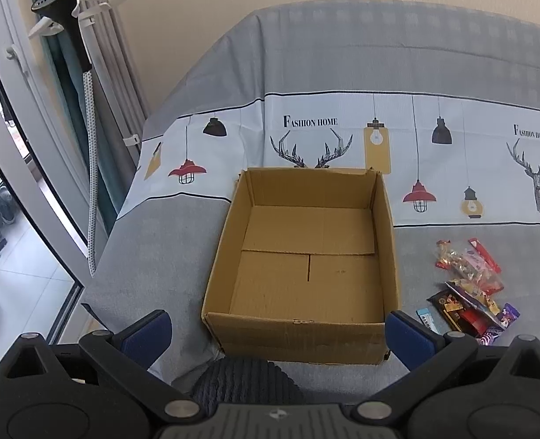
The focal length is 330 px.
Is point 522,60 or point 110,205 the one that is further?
point 110,205

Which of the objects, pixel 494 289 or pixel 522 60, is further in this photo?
pixel 522 60

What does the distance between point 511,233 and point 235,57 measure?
0.816 metres

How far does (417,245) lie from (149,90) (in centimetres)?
104.0

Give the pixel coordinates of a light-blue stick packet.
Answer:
(428,319)

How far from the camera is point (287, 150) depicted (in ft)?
2.490

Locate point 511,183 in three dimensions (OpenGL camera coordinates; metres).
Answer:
(0.608, 0.100, -0.666)

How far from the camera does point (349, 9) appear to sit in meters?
0.703

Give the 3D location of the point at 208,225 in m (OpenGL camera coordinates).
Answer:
(-0.109, -0.010, -0.579)

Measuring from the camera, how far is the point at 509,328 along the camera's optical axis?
1.538 feet

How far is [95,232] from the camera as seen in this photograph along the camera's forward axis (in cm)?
101.3

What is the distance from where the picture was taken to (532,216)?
63.5 cm

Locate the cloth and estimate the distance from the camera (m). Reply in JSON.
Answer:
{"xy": [443, 139], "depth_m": 0.699}

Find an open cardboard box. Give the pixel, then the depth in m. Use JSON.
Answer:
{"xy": [303, 328], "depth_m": 0.438}

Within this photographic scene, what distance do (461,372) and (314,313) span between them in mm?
495

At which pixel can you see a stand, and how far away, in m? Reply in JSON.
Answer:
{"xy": [69, 29], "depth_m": 0.612}

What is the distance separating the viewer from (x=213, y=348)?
19.90 inches

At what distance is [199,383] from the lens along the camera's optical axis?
430mm

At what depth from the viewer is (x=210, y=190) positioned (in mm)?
633

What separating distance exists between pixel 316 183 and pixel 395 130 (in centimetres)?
24.4

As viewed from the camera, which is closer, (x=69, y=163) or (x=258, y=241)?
(x=258, y=241)
